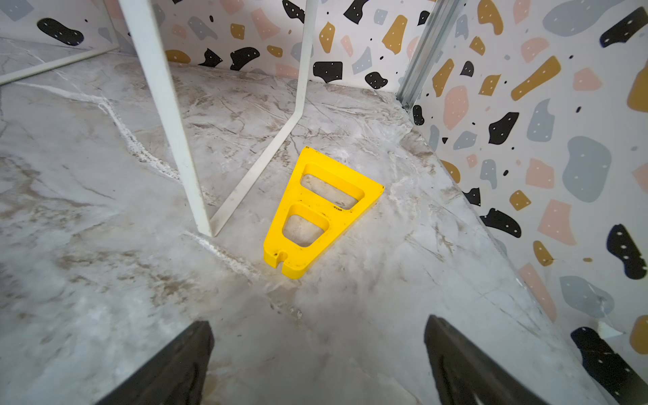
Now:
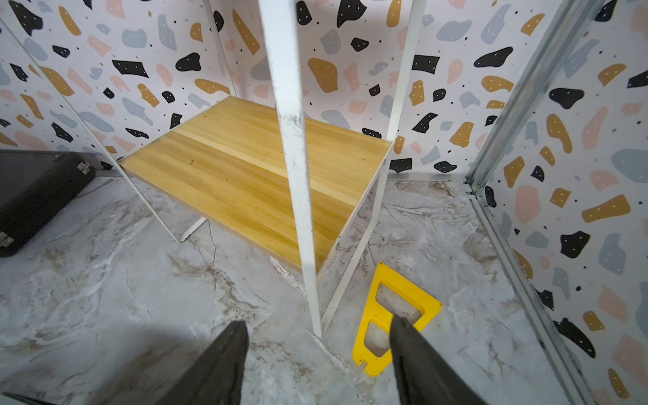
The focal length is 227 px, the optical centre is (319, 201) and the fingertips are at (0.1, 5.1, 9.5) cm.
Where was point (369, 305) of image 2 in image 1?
[289, 191]
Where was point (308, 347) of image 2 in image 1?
[187, 253]
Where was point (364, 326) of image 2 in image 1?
[282, 214]
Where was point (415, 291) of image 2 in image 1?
[352, 175]
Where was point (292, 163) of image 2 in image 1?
out of view
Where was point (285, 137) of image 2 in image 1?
out of view
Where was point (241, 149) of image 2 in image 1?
out of view
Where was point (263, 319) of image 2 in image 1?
[98, 220]
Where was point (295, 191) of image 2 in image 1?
out of view
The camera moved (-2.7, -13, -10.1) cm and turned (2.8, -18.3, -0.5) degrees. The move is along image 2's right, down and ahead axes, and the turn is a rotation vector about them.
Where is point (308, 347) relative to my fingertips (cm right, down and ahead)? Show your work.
In image 1: (187, 253)
Lens distortion: small, but non-square pixels can throw off triangulation
Depth ≈ 28.9 cm
Right of the camera ≈ -1.4 cm
Down from the camera ≈ 17.4 cm
From the fingertips = (right, down, depth) - fingertips = (-1.4, 17.4, 28.9) - (0.1, 5.1, 9.5) = (-1.5, 12.3, 19.4) cm
Between the fingers? no
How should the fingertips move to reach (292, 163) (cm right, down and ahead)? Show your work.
In image 1: out of view, so can't triangulate
Depth ≈ 10.3 cm
Right of the camera = (x - centre x) · depth / focal length = (292 - 319) · 10.3 / 227 = -1.2 cm
Down from the camera = (y - centre y) · depth / focal length = (163 - 201) · 10.3 / 227 = -1.7 cm
From the fingertips = (right, down, depth) - fingertips = (-1.2, -1.7, 10.3) - (0.1, 5.1, 9.5) = (-1.3, -6.8, 0.8) cm
Between the fingers? no
